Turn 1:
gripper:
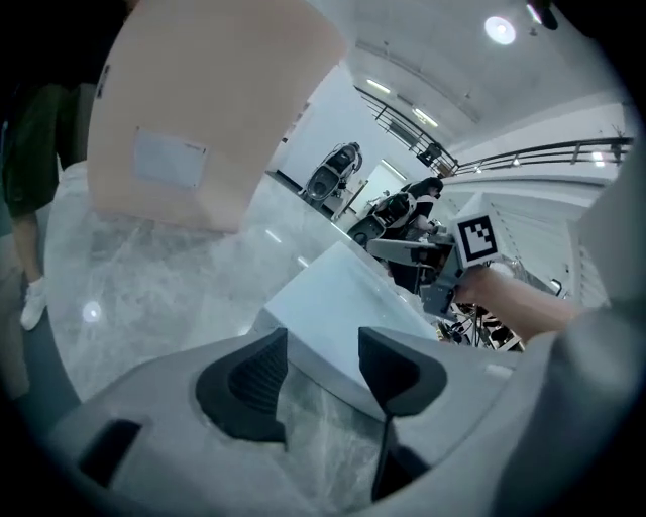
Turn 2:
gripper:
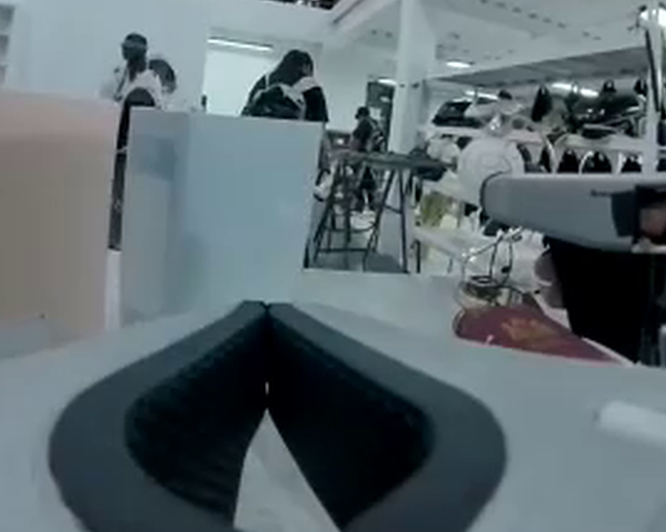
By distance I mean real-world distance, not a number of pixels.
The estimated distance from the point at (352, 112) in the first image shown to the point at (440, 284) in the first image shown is 3.930 meters.
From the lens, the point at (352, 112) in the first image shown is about 2.575 meters away.
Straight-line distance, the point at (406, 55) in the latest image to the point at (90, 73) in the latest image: 3.009 meters.
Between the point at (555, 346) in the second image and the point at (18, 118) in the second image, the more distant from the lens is the point at (555, 346) in the second image.
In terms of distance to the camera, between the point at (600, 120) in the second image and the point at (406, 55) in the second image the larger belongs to the point at (406, 55) in the second image.
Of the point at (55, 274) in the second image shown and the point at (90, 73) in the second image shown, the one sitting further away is the point at (90, 73) in the second image shown.
